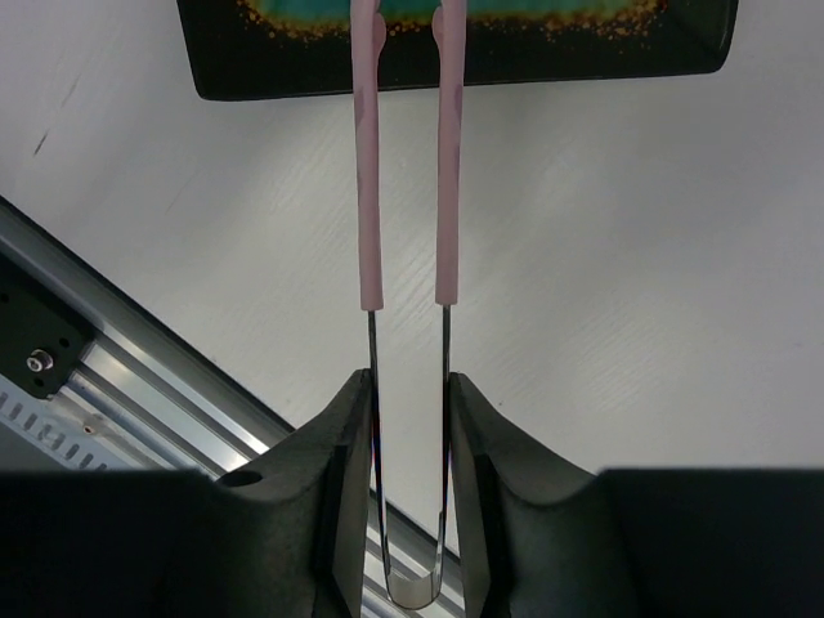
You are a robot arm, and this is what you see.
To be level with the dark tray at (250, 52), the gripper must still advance 131 millimetres.
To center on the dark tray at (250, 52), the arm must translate left.
